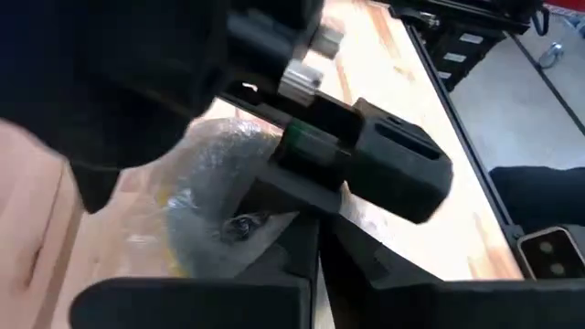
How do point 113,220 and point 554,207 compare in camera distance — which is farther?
point 554,207

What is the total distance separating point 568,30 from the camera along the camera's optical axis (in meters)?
2.957

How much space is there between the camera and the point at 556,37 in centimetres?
281.2

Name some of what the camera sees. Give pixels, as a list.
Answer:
- bubble wrap (247,224)

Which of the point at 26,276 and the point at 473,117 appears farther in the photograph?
the point at 473,117

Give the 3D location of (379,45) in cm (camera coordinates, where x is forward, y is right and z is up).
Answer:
(43.7, 12.6, 18.2)

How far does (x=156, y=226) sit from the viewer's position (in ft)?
0.696

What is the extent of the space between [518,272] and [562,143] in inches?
91.66

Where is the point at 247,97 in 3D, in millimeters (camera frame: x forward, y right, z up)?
(115, -19, 28)

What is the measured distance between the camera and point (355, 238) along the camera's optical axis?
0.078 meters

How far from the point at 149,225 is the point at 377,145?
0.182 meters

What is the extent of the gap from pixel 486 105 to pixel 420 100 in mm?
1988

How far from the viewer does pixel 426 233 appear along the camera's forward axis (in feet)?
0.902

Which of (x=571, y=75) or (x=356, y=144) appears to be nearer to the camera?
(x=356, y=144)

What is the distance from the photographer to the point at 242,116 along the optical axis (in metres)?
0.286

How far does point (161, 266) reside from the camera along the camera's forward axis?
0.198m

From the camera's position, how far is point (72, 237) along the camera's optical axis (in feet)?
0.633

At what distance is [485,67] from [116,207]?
108.53 inches
